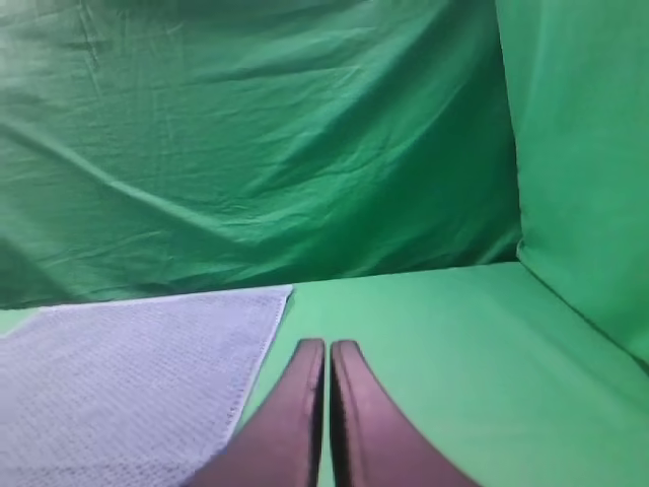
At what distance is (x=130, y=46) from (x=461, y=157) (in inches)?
19.22

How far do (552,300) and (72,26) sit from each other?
726 millimetres

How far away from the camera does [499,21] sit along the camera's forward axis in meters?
0.650

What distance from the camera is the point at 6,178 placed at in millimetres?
780

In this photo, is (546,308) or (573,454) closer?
(573,454)

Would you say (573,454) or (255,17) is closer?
(573,454)

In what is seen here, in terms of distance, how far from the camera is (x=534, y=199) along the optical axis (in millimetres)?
645

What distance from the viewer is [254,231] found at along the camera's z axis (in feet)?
2.511

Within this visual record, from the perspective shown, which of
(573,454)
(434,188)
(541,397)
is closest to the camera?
(573,454)

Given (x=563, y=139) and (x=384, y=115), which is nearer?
(x=563, y=139)

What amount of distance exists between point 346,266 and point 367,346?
0.231 meters

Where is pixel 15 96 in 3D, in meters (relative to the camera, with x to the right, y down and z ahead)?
(-0.453, -0.196, 0.739)

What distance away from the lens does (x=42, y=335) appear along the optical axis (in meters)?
0.691

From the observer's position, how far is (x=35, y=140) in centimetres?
75.8

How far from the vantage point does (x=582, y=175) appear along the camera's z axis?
52.1 centimetres

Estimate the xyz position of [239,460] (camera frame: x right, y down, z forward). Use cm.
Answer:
(-1.2, 3.2, 7.0)

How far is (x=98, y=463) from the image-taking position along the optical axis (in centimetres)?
42.7

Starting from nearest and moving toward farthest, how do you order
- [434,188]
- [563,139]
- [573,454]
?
1. [573,454]
2. [563,139]
3. [434,188]

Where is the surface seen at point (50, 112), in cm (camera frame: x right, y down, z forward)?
(-40.4, -17.5, 74.2)

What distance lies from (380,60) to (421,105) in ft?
0.268

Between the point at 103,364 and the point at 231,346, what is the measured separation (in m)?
0.150

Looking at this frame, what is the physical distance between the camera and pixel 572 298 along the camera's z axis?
561 mm

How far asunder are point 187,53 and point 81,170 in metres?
0.246
